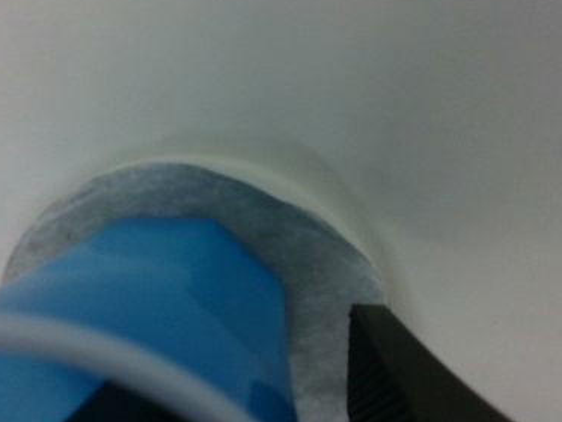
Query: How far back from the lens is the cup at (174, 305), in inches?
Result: 4.9 inches
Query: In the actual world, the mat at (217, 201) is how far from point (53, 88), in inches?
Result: 1.5 inches
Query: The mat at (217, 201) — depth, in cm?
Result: 13.4 centimetres
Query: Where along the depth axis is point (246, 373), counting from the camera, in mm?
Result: 127 millimetres
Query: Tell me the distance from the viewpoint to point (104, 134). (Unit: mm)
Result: 132 millimetres
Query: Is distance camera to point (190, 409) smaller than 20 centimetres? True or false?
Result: True
